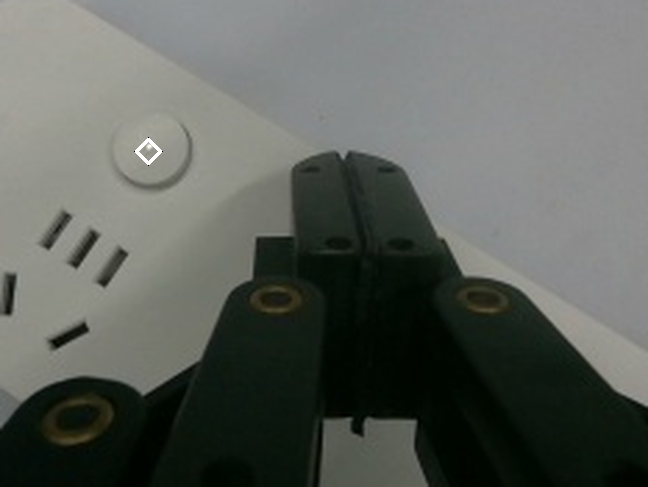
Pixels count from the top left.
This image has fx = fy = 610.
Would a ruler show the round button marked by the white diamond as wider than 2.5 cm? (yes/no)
No
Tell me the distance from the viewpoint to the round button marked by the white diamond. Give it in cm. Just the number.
11.3
